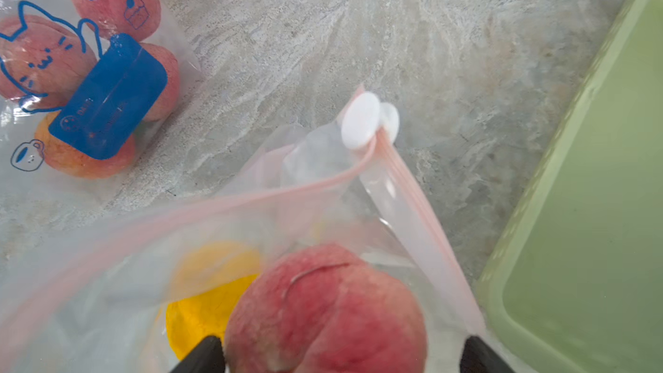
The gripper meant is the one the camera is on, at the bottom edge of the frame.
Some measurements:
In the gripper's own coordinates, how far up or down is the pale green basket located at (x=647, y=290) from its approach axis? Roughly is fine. Down 3 in.
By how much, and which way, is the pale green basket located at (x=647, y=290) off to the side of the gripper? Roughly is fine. Right 8 in.
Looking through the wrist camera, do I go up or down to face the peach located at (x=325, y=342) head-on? Up.
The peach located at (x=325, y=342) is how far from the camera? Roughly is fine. Roughly 3 in.
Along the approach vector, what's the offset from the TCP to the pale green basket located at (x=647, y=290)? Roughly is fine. Roughly 4 in.
